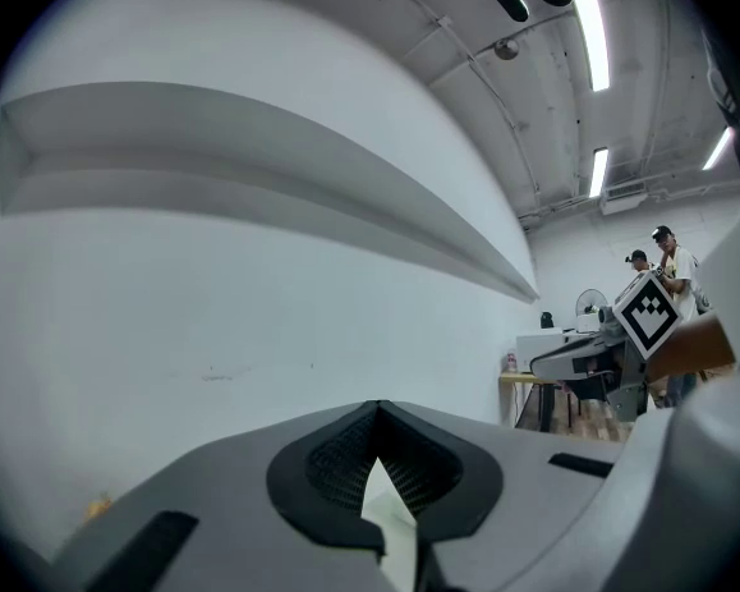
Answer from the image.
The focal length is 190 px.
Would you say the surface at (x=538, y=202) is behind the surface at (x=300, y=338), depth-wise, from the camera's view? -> yep
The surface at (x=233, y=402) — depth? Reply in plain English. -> In this image, the depth of the surface at (x=233, y=402) is roughly 10.5 inches.
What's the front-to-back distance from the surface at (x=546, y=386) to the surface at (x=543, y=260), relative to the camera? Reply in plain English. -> Relative to the surface at (x=546, y=386), the surface at (x=543, y=260) is further back by 99.1 inches.
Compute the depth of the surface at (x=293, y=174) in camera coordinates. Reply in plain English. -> As far as I can tell, the surface at (x=293, y=174) is 16.5 inches from the camera.
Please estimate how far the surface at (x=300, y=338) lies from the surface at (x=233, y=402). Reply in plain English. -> The direct distance between the surface at (x=300, y=338) and the surface at (x=233, y=402) works out to 6.8 inches.
